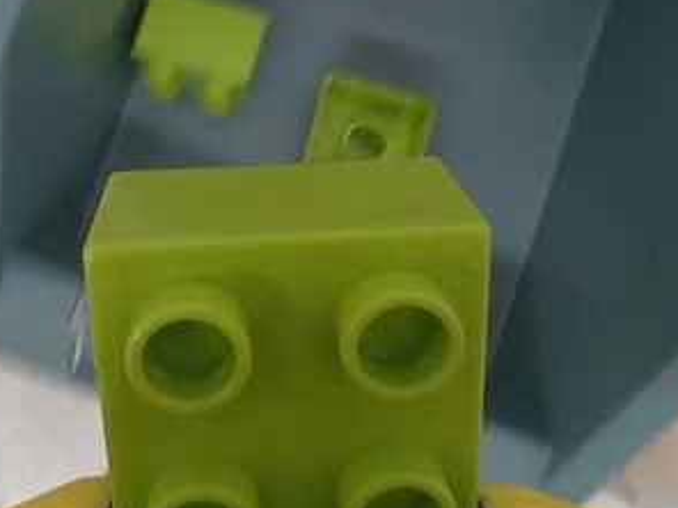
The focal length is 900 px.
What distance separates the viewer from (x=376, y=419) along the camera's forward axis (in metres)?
0.075

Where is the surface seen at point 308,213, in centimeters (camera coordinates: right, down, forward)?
(-0.3, -0.3, 7.3)

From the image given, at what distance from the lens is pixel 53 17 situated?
0.545 feet

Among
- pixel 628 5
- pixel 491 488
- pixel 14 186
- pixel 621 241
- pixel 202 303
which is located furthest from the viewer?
pixel 628 5

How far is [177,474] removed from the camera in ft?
0.242

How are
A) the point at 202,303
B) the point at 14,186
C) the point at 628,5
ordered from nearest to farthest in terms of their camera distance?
the point at 202,303 → the point at 14,186 → the point at 628,5

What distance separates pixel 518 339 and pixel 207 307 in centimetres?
20.0

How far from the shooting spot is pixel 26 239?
0.671 feet

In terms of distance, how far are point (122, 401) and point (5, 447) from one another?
8.14 inches

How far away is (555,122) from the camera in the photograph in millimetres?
275

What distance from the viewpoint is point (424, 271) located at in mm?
72

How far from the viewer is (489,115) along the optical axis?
27.3cm

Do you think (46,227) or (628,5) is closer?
(46,227)

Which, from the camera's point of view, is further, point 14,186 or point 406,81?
point 406,81

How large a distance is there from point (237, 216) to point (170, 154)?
7.62 inches

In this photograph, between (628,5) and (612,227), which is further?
(628,5)

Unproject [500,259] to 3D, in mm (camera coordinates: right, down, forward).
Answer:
(48, 1, 272)

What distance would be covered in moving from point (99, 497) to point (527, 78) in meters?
0.219

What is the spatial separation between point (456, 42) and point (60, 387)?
0.156 metres

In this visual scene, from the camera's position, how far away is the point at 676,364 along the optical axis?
0.568 feet

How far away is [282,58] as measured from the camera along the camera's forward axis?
0.266 metres

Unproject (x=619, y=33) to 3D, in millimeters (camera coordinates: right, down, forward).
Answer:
(80, -64, 260)
